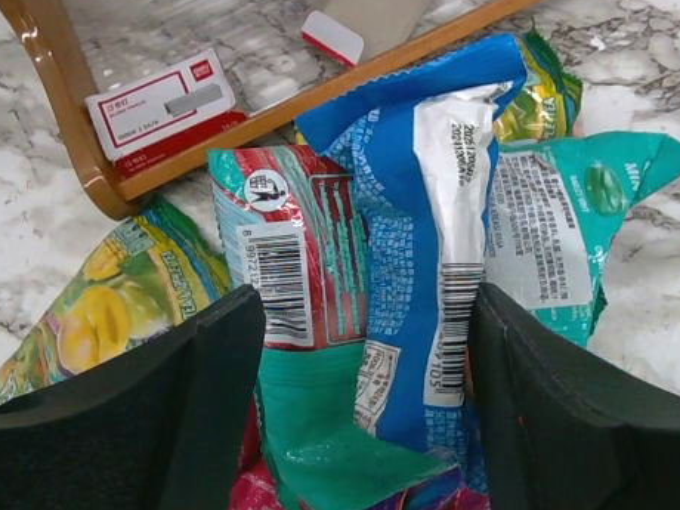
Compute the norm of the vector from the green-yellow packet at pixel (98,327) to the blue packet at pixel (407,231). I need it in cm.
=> 15.6 cm
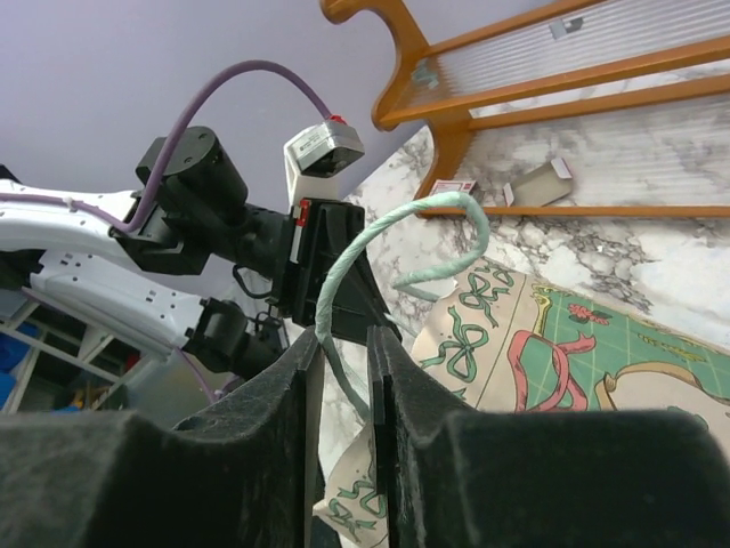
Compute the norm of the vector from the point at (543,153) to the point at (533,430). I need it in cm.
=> 62.7 cm
